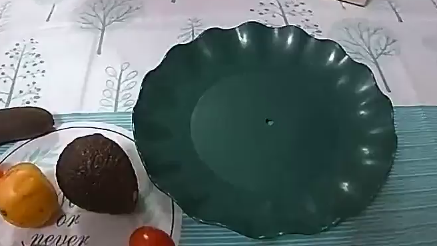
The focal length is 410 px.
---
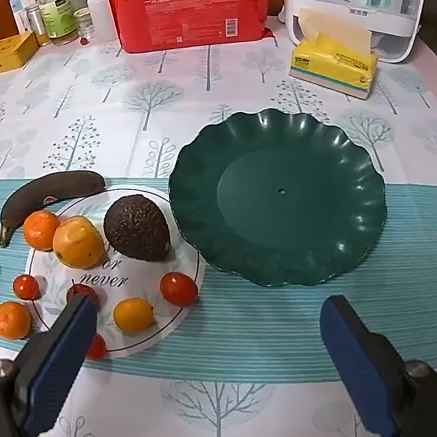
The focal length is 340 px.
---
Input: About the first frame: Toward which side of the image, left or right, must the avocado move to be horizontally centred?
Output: right
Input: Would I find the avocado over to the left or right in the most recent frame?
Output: left
